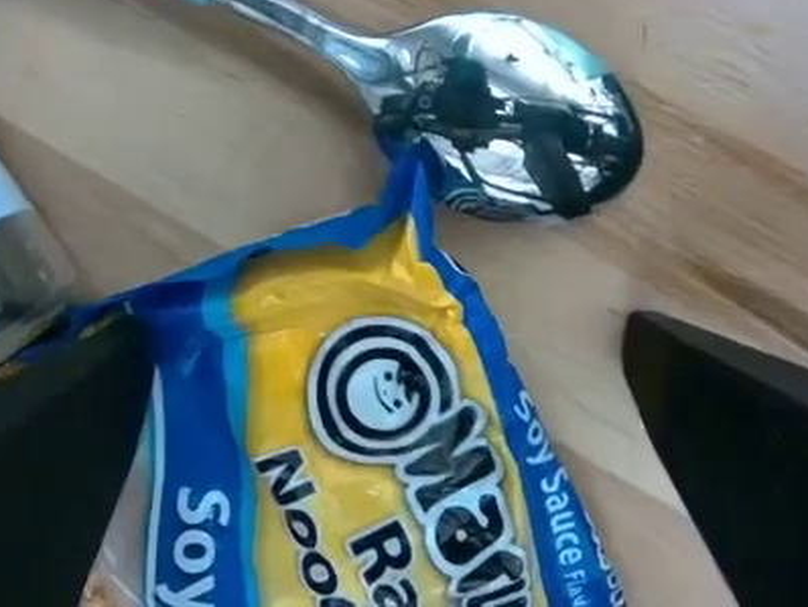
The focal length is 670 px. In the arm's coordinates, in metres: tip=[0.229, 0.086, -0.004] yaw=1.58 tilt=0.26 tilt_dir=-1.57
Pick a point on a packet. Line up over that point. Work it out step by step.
Packet: pixel (368, 425)
Where the gripper would land: (407, 350)
Offset right in the image ≈ -0.002 m
Offset up in the image ≈ 0.000 m
Image right, in the arm's axes = (cos(yaw), sin(yaw)) = (cos(1.58), sin(1.58)) = (-0.009, 1.000)
Image up, in the arm's axes = (-sin(yaw), cos(yaw)) = (-1.000, -0.009)
Move = offset right × image right + offset up × image up = -0.002 × (-0.009, 1.000) + 0.000 × (-1.000, -0.009) = (0.000, -0.002) m
Goal = tip + move = (0.229, 0.086) + (0.000, -0.002) = (0.229, 0.084) m
Length of the move = √(0.000² + (-0.002)²) = 0.002 m
Lined up already (within 0.02 m)? 0.002 < 0.02, so yes
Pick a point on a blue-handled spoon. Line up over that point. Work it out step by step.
Blue-handled spoon: pixel (512, 90)
Where the gripper would land: (407, 350)
Offset right in the image ≈ 0.012 m
Offset up in the image ≈ 0.043 m
Image right, in the arm's axes = (cos(yaw), sin(yaw)) = (cos(1.58), sin(1.58)) = (-0.009, 1.000)
Image up, in the arm's axes = (-sin(yaw), cos(yaw)) = (-1.000, -0.009)
Move = offset right × image right + offset up × image up = 0.012 × (-0.009, 1.000) + 0.043 × (-1.000, -0.009) = (-0.043, 0.012) m
Goal = tip + move = (0.229, 0.086) + (-0.043, 0.012) = (0.186, 0.098) m
Length of the move = √((-0.043)² + 0.012²) = 0.045 m
Lined up already (within 0.02 m)? 0.045 ≥ 0.02, so no
